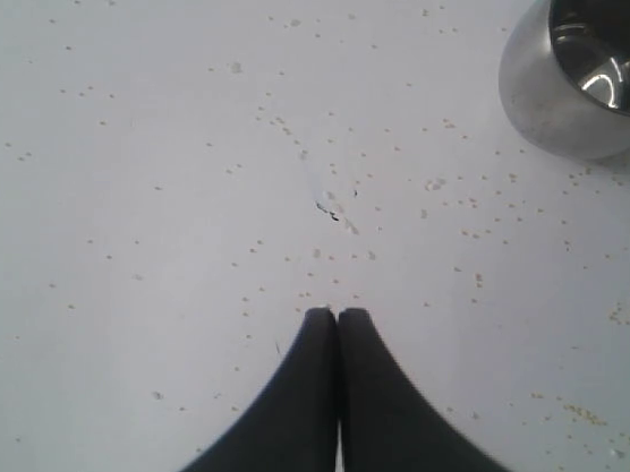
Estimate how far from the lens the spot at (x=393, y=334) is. About 26.6 cm.
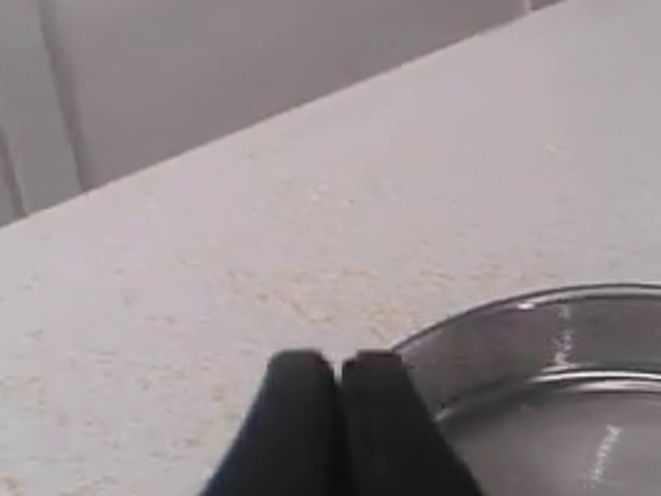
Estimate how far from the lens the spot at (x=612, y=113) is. About 69.0 cm.
